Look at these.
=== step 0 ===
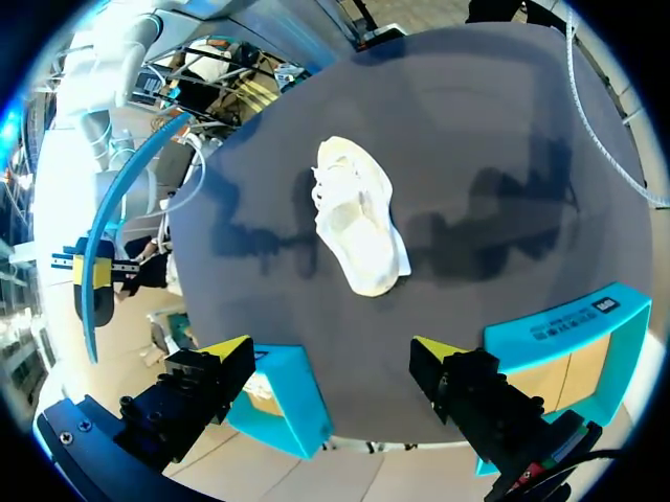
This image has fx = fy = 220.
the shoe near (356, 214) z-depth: 29.1 cm
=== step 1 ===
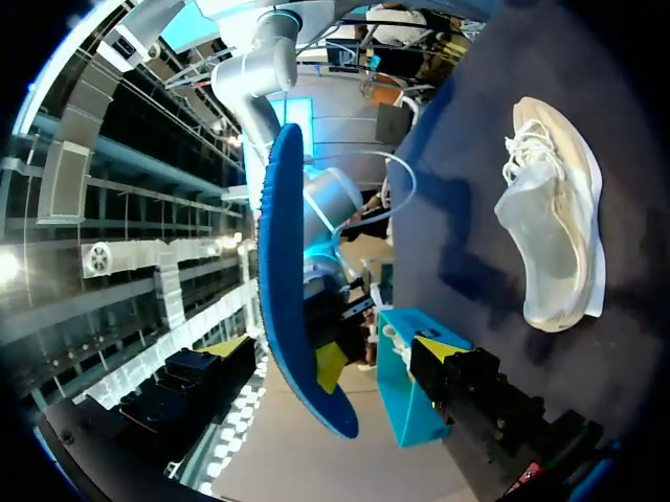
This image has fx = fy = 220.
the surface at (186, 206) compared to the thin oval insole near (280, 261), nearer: the thin oval insole near (280, 261)
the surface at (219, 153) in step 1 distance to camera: 591.7 cm
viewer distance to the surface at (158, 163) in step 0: 108.0 cm
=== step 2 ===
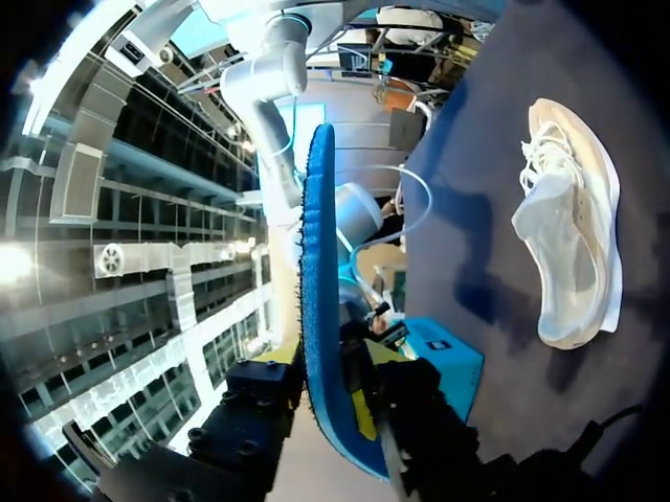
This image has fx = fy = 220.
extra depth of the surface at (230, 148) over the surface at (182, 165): 180.2 cm
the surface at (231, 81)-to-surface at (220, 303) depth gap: 539.6 cm
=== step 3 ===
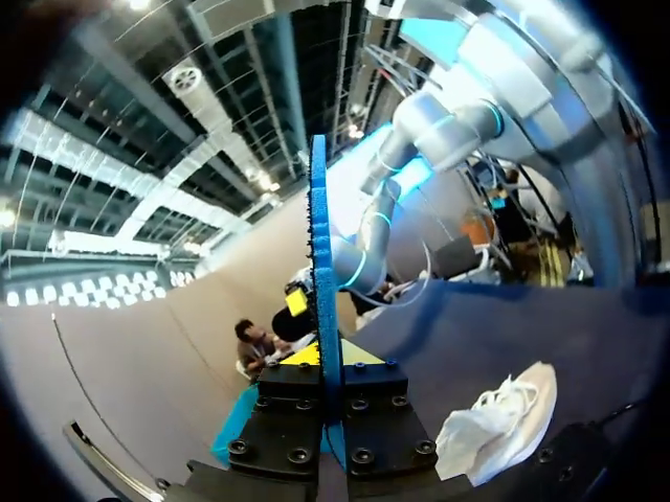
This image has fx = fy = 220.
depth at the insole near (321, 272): 8.2 cm
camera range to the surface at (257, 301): 254.8 cm
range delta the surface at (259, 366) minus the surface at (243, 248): -60.0 cm
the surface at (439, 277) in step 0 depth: 35.1 cm
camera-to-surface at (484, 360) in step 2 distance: 34.6 cm
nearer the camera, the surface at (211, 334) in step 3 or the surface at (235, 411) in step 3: the surface at (235, 411) in step 3
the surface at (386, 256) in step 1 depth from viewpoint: 238.6 cm
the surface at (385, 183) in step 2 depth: 214.6 cm
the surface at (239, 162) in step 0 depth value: 55.3 cm
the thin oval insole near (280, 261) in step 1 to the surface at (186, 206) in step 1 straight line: 655.5 cm
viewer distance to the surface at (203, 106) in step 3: 287.4 cm
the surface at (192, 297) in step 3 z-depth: 226.4 cm
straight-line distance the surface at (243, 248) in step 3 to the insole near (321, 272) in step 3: 269.8 cm
